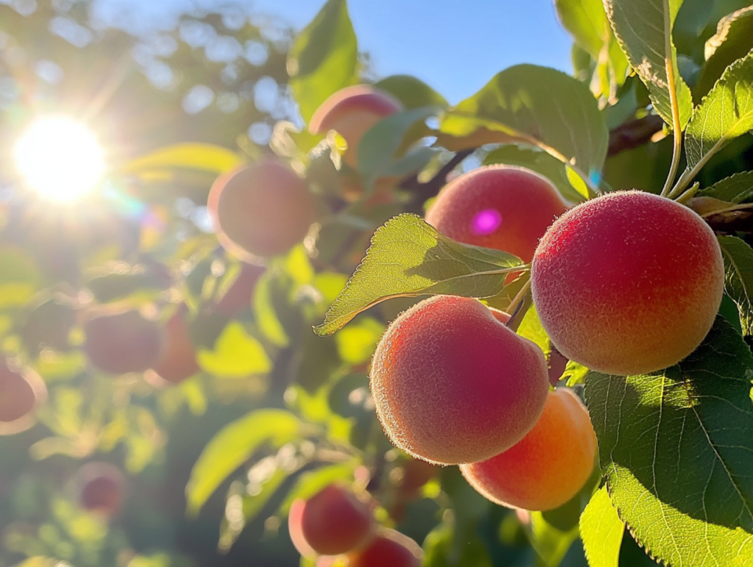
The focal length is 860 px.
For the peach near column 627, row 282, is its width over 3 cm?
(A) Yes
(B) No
A
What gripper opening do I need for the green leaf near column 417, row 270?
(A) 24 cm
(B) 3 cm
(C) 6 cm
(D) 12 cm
B
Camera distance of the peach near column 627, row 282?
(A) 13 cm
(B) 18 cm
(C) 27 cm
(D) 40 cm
C
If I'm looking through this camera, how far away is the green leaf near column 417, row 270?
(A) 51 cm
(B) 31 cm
B
